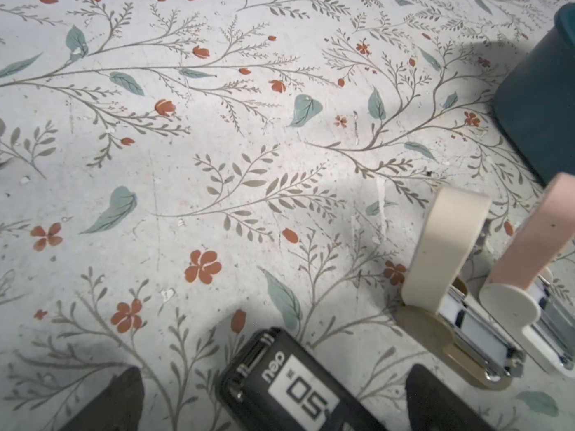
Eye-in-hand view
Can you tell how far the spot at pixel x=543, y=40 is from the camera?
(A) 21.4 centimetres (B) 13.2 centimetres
(A) 21.4 centimetres
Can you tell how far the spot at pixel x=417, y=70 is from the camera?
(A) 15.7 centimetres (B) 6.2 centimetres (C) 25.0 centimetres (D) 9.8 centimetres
(C) 25.0 centimetres
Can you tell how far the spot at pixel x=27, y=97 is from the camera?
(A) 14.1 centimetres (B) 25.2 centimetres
(A) 14.1 centimetres
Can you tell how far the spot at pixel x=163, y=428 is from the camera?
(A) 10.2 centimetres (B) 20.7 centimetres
(A) 10.2 centimetres
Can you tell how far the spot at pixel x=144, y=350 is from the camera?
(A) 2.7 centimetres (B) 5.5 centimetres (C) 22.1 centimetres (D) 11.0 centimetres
(D) 11.0 centimetres
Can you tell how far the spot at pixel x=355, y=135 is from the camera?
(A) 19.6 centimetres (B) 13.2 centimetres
(A) 19.6 centimetres
